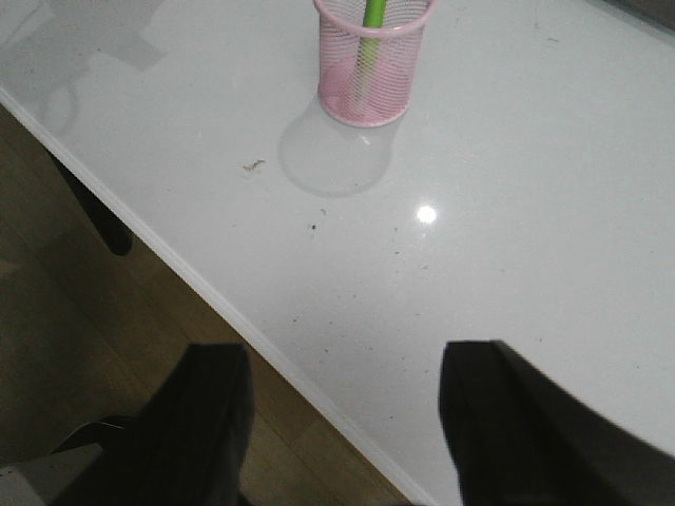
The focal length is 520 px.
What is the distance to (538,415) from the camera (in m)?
0.08

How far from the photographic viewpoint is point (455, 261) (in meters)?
0.38

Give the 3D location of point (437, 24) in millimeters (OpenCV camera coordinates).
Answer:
(98, -206, 498)

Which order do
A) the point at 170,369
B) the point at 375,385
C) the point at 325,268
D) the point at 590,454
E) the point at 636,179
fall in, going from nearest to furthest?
the point at 590,454, the point at 375,385, the point at 325,268, the point at 636,179, the point at 170,369

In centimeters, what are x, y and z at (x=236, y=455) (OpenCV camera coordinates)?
(-1.8, 3.9, 9.5)

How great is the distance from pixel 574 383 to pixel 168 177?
325mm

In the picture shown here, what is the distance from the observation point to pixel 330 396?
0.33m

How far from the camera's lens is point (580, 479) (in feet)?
0.23

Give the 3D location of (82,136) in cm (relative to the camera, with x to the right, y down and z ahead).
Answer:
(-20.4, -8.5, 42.5)

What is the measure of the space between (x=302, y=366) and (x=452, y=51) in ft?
1.05

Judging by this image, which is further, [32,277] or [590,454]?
[32,277]

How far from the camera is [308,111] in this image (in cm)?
44.3

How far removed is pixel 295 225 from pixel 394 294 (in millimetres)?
91

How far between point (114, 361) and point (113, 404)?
0.09 metres

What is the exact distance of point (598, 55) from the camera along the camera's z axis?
480mm

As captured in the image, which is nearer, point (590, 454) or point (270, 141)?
point (590, 454)

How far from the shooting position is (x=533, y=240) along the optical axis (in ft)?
1.27

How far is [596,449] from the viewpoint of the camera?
0.07 m

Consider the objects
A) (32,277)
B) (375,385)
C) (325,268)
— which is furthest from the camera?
(32,277)

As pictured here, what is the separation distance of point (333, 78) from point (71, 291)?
1.00 meters

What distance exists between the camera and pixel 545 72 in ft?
1.54

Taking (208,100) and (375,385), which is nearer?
(375,385)

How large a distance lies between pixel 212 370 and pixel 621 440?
0.227 ft
